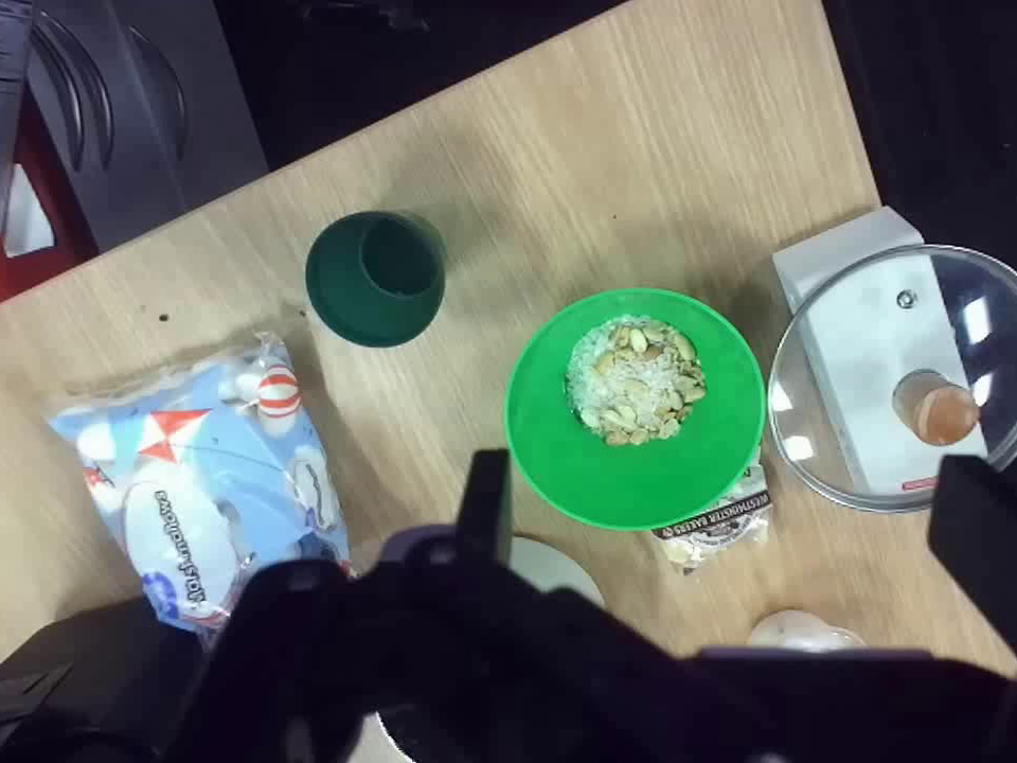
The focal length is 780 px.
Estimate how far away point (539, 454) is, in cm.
48.8
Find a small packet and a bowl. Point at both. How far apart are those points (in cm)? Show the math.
Small packet: pixel (735, 520), depth ≈ 55.2 cm
Bowl: pixel (637, 485), depth ≈ 51.8 cm
Difference across the image ≈ 7.8 cm
Depth difference = 55.2 − 51.8 = 3.4 cm
Distance = √(difference across the image² + depth difference²) = √(7.8² + 3.4²) = 8.5 cm
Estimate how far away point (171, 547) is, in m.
0.485
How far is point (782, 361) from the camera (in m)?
0.528
